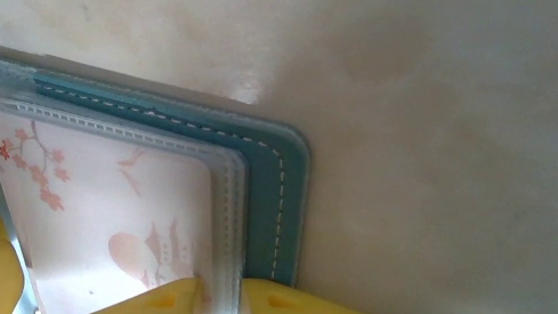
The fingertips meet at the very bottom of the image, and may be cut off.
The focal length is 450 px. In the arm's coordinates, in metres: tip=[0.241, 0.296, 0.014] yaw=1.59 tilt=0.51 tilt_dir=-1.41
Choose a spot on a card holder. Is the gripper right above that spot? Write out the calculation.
Card holder: pixel (279, 182)
Where the gripper would land: (225, 297)
Gap right in the picture ≈ 0.009 m
Gap up in the picture ≈ 0.031 m
Picture right, in the arm's axes = (cos(yaw), sin(yaw)) = (cos(1.59), sin(1.59)) = (-0.019, 1.000)
Picture up, in the arm's axes = (-sin(yaw), cos(yaw)) = (-1.000, -0.019)
Move = gap right × picture right + gap up × picture up = 0.009 × (-0.019, 1.000) + 0.031 × (-1.000, -0.019) = (-0.031, 0.008) m
Target = tip + move = (0.241, 0.296) + (-0.031, 0.008) = (0.210, 0.304) m
Distance to move = √((-0.031)² + 0.008²) = 0.032 m
Lined up (within 0.02 m)? 0.032 ≥ 0.02, so no
